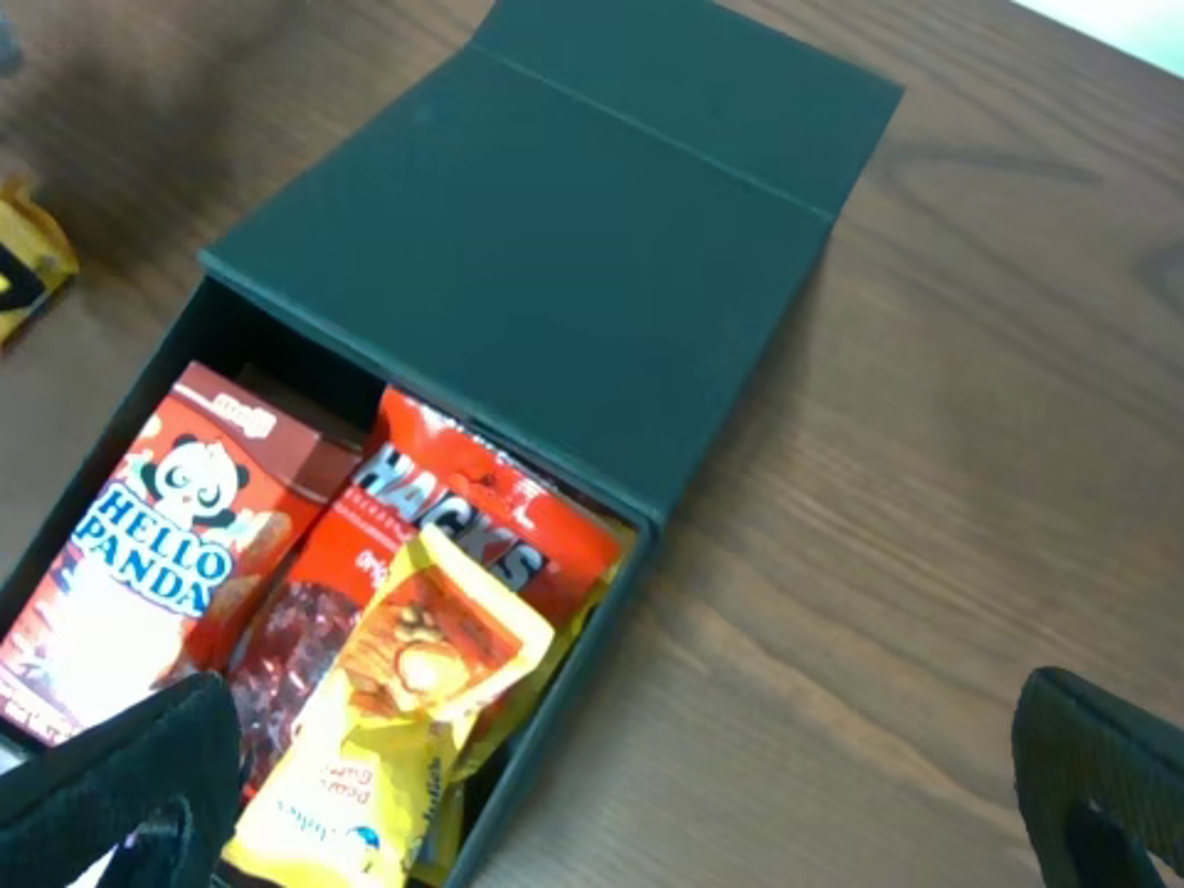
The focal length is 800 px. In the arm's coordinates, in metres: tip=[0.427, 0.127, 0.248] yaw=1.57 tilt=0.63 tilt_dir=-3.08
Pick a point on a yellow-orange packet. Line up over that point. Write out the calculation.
Yellow-orange packet: pixel (450, 640)
Spot straight below the gripper: (645, 640)
Error right in the image: about -0.063 m
Error up in the image: about 0.004 m
Image right, in the arm's axes = (cos(yaw), sin(yaw)) = (cos(1.57), sin(1.57)) = (0.001, 1.000)
Image up, in the arm's axes = (-sin(yaw), cos(yaw)) = (-1.000, 0.001)
Move = error right * image right + error up * image up = -0.063 * (0.001, 1.000) + 0.004 * (-1.000, 0.001) = (-0.004, -0.063) m
Target = tip + move = (0.427, 0.127) + (-0.004, -0.063) = (0.423, 0.064) m
Distance to move = sqrt((-0.004)^2 + (-0.063)^2) = 0.063 m
Lined up before moving (within 0.02 m)? 0.063 >= 0.02, so no
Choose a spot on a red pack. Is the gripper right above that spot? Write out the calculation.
Red pack: pixel (223, 482)
Spot straight below the gripper: (645, 640)
Error right in the image: about -0.149 m
Error up in the image: about 0.057 m
Image right, in the arm's axes = (cos(yaw), sin(yaw)) = (cos(1.57), sin(1.57)) = (0.001, 1.000)
Image up, in the arm's axes = (-sin(yaw), cos(yaw)) = (-1.000, 0.001)
Move = error right * image right + error up * image up = -0.149 * (0.001, 1.000) + 0.057 * (-1.000, 0.001) = (-0.057, -0.149) m
Target = tip + move = (0.427, 0.127) + (-0.057, -0.149) = (0.370, -0.022) m
Distance to move = sqrt((-0.057)^2 + (-0.149)^2) = 0.160 m
Lined up (within 0.02 m)? 0.160 >= 0.02, so no
